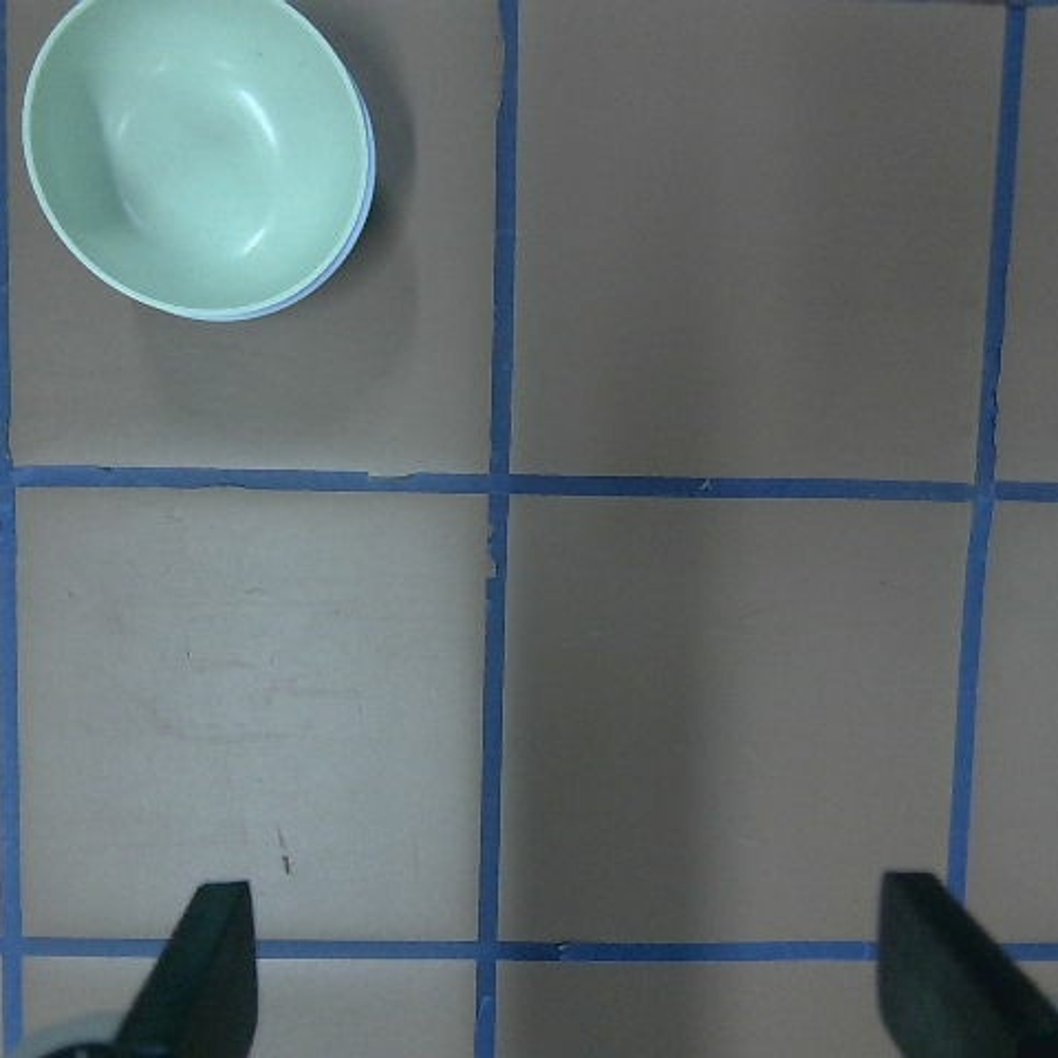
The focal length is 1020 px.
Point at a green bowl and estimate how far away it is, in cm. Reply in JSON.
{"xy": [195, 150], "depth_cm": 47.9}
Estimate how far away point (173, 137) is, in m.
0.475
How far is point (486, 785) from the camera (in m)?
0.517
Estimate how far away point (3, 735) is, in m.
0.508
